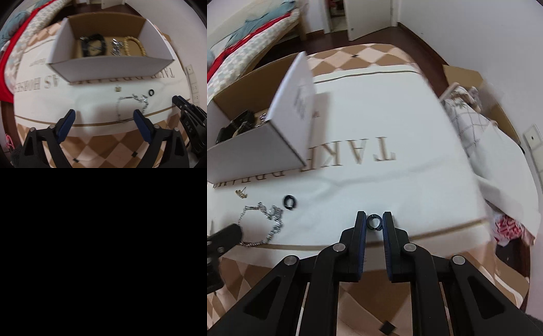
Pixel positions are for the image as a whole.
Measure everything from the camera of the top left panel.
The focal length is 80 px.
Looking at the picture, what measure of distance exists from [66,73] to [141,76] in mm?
139

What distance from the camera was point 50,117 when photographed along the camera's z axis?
0.409 feet

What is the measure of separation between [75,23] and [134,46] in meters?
0.150

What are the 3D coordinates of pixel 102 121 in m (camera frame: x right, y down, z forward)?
(-0.003, 0.059, 0.128)

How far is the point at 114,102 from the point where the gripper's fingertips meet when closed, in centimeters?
2.1

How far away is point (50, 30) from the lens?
18.5 centimetres

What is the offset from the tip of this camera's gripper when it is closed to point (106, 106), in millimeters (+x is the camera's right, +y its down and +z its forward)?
(6, -3, 4)

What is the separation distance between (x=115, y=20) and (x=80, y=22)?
0.076 m

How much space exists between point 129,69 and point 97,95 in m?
0.070

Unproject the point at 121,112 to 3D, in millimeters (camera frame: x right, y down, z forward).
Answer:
(31, 43, 133)

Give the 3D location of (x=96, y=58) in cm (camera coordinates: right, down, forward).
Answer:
(-0.8, -3.0, 8.0)

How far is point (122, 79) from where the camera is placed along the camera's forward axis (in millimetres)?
147

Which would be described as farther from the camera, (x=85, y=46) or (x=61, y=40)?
(x=85, y=46)

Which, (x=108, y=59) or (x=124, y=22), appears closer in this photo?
(x=108, y=59)

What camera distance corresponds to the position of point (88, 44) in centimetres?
16.0

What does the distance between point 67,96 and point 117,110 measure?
0.306 ft

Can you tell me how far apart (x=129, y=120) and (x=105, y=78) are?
0.286 feet

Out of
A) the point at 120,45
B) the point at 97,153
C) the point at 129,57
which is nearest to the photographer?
the point at 129,57

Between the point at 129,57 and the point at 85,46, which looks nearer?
the point at 129,57

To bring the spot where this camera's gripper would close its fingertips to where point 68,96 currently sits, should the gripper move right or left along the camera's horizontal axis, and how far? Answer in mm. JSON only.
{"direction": "left", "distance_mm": 65}

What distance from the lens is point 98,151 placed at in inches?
4.46

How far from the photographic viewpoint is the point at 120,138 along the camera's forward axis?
0.121 metres

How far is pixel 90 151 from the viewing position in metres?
0.112

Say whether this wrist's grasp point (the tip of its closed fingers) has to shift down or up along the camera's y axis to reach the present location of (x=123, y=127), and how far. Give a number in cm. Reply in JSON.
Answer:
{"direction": "down", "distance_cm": 3.6}

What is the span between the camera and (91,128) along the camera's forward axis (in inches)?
4.89

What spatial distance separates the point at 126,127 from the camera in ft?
0.414

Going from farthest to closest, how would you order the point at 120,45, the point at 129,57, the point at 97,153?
the point at 120,45 > the point at 97,153 > the point at 129,57
